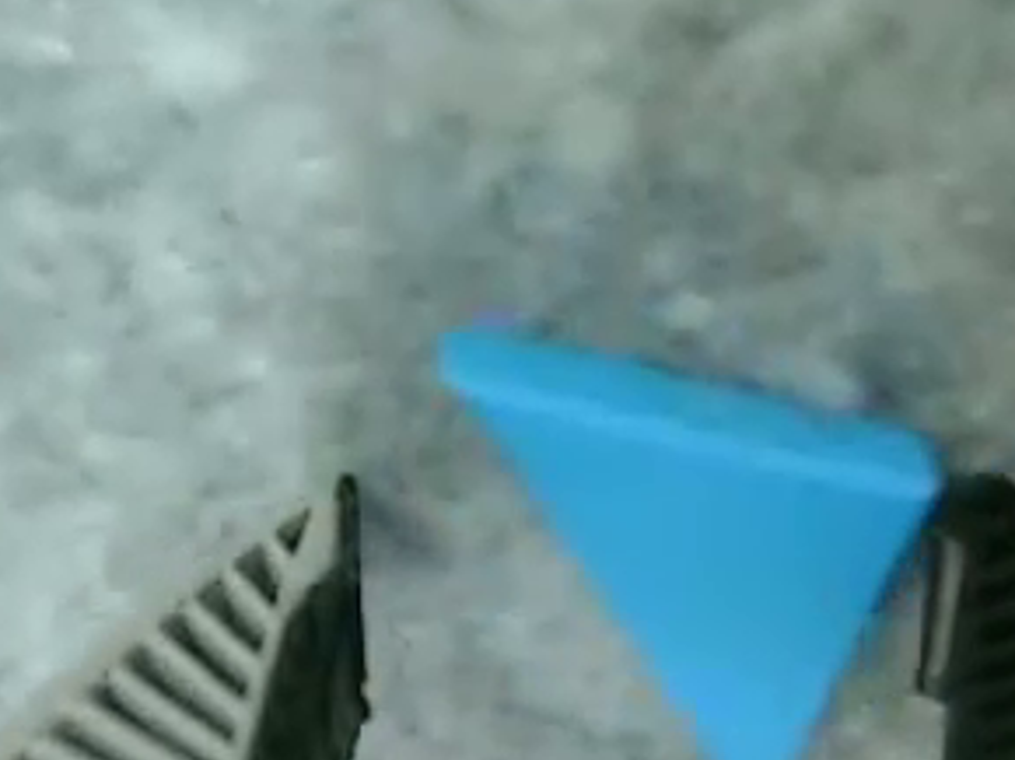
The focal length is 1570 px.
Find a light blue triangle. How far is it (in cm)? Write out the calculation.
Pixel: (705, 523)
Opposite edges: (593, 582), (831, 415)
Span in the image = sqrt((831 - 593)^2 + (582 - 415)^2) = 291 px
True span ≈ 2.2 cm
Depth = focal length * true span / span in the image = 1570 * 2.2 / 291 = 11.9 cm
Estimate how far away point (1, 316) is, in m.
0.108
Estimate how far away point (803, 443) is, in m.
0.110
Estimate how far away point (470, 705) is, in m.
0.127
